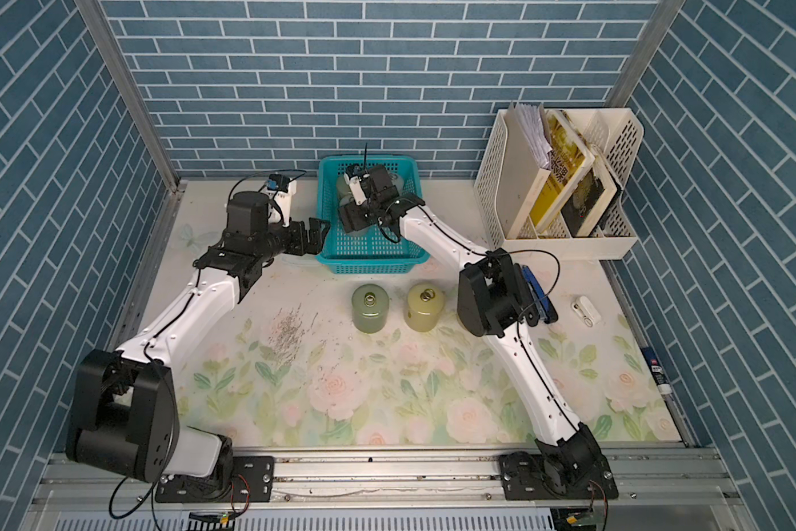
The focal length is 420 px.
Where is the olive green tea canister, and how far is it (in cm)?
(423, 312), 88.7 cm
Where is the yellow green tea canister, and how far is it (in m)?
(370, 300), 0.884 m
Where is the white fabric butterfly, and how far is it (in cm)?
(186, 232), 112.1 cm
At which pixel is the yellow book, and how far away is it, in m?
(571, 156), 0.945 m
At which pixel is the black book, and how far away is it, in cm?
(586, 204), 100.3 cm
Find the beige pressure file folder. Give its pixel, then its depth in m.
(521, 174), 0.834 m
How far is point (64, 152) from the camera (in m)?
0.81
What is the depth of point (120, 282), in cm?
101.4
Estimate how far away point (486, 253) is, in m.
0.69
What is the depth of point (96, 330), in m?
0.91
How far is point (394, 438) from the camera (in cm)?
80.2
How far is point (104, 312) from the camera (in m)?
0.95
